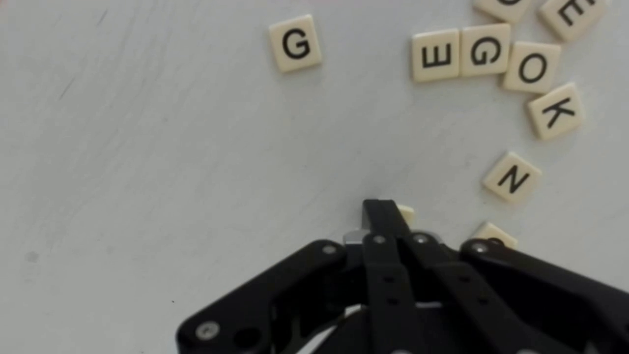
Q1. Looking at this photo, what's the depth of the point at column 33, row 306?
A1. About 0.208 m.

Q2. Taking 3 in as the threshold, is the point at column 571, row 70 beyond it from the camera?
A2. Yep.

